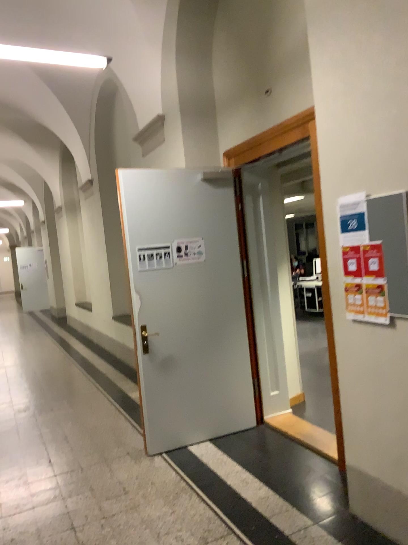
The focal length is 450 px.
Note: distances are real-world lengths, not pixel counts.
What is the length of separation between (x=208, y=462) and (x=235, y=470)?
25 centimetres

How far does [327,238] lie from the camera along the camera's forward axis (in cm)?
261

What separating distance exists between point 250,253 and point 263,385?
48.6 inches

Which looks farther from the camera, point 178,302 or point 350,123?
point 178,302

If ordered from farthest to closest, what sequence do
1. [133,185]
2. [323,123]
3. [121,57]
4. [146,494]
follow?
[121,57] → [133,185] → [146,494] → [323,123]

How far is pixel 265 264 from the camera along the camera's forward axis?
4.20m

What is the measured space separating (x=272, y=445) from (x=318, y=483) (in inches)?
25.3

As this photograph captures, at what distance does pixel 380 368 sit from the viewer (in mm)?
2355

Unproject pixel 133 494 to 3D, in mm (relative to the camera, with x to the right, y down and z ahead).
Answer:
(-467, 1534, 3051)

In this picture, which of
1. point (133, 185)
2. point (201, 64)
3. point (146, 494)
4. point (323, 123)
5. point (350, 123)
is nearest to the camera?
point (350, 123)

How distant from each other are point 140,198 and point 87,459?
7.06ft

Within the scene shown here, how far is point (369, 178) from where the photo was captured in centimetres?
229

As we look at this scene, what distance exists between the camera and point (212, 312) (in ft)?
12.9

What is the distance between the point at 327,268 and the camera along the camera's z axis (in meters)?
2.64

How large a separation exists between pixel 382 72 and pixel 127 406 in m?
3.86

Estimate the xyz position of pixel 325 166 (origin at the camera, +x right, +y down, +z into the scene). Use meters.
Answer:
(0.69, -0.57, 2.56)

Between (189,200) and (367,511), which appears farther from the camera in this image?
(189,200)

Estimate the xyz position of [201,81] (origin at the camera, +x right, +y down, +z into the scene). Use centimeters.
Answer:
(-1, -178, 433)

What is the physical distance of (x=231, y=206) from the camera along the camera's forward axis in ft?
13.2

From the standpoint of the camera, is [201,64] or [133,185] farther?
[201,64]

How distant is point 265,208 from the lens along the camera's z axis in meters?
4.39

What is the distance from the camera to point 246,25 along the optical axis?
3734 mm

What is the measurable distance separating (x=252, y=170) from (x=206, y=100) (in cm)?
86
